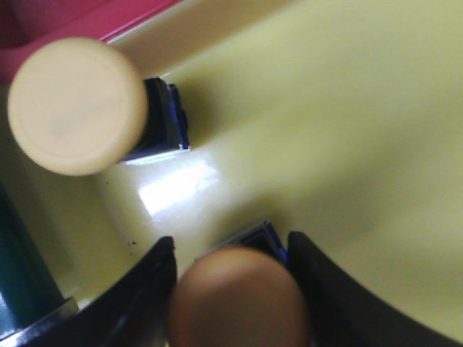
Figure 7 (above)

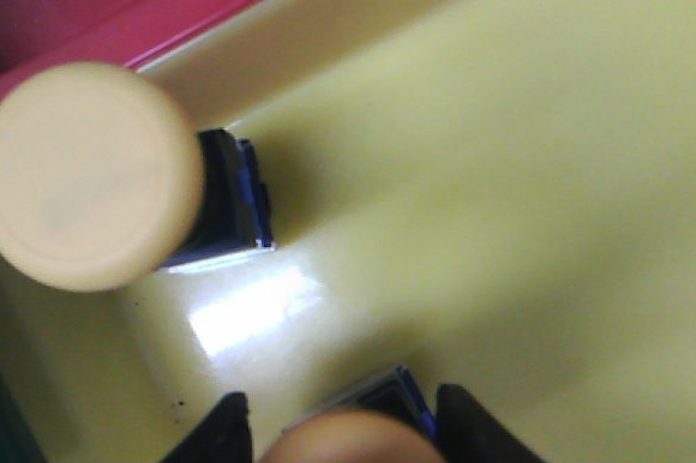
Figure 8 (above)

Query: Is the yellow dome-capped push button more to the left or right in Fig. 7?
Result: Left
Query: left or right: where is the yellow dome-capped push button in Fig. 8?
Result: Left
